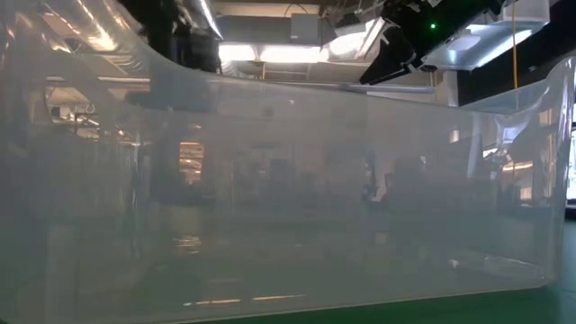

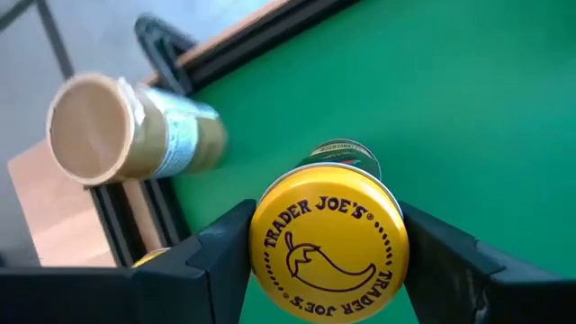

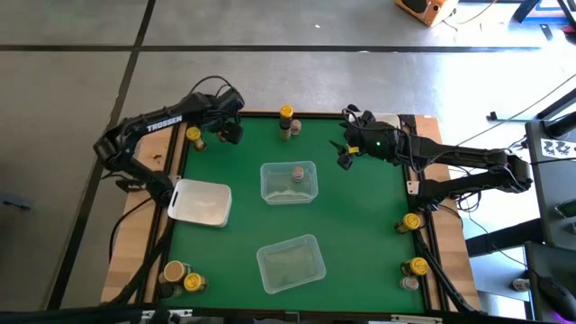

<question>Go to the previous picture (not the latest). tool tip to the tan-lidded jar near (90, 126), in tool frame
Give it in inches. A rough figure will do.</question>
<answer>5 to the left / 1 up / 2 forward</answer>
